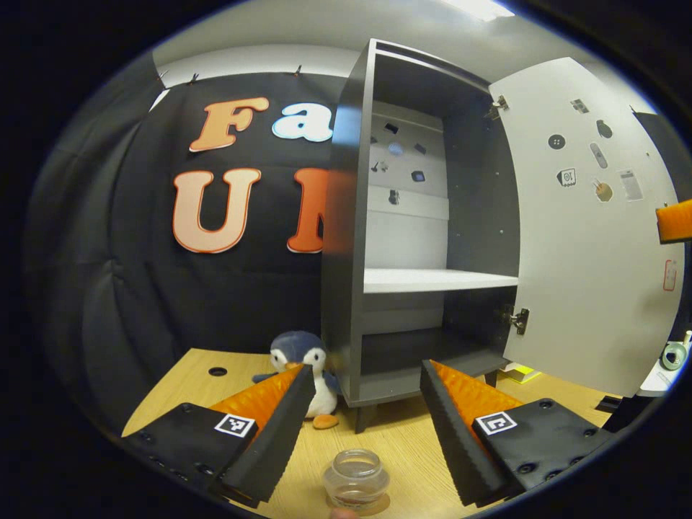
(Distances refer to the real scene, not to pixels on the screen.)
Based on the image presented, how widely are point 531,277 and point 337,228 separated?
15.01 inches

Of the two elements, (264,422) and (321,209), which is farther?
(321,209)

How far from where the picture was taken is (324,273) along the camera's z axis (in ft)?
1.73

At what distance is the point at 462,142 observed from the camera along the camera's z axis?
0.54m

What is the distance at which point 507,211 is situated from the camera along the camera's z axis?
40.9 centimetres

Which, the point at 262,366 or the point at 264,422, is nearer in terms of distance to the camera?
the point at 264,422

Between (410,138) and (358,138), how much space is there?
1.457 feet

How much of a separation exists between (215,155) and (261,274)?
0.51 m

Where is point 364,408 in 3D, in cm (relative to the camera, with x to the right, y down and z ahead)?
(2.5, 28.2, 31.0)

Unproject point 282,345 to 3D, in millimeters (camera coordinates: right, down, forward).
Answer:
(-106, 160, 347)

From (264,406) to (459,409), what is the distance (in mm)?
95

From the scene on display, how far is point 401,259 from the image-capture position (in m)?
0.59

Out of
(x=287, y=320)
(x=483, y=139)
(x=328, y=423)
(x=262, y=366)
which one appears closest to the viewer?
(x=328, y=423)

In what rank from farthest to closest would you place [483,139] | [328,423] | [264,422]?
[483,139]
[328,423]
[264,422]

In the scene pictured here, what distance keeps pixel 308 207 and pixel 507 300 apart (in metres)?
0.61

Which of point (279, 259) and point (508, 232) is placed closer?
point (508, 232)

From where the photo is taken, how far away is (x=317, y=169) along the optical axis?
690mm

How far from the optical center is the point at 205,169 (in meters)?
0.63

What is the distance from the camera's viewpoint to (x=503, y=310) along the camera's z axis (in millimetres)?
395

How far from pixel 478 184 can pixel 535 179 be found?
0.18 metres

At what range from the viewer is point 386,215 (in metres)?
0.58

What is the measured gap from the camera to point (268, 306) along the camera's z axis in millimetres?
691

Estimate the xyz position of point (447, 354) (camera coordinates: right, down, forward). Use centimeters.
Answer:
(21.4, 23.3, 42.3)
